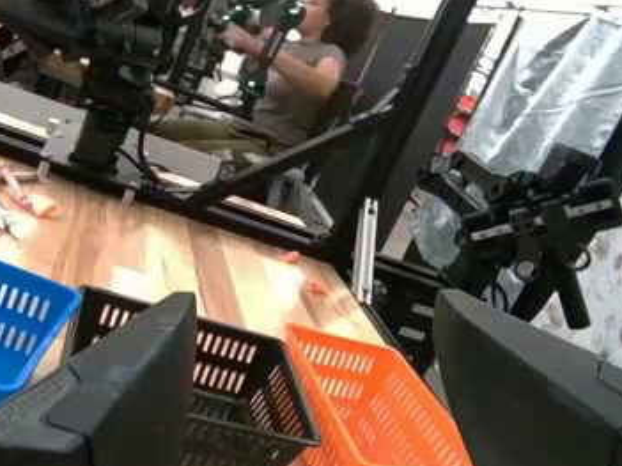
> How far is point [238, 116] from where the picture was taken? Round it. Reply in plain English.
Point [238, 116] has a depth from the camera of 195 centimetres.
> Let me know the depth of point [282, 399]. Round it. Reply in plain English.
From where the picture was taken, point [282, 399] is about 41 centimetres away.
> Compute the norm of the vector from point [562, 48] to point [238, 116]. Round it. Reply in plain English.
Point [562, 48] and point [238, 116] are 158 centimetres apart.
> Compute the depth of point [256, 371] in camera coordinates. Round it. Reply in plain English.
From where the picture was taken, point [256, 371] is about 43 centimetres away.
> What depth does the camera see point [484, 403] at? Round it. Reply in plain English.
The camera is separated from point [484, 403] by 9 centimetres.
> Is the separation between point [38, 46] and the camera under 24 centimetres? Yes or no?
no
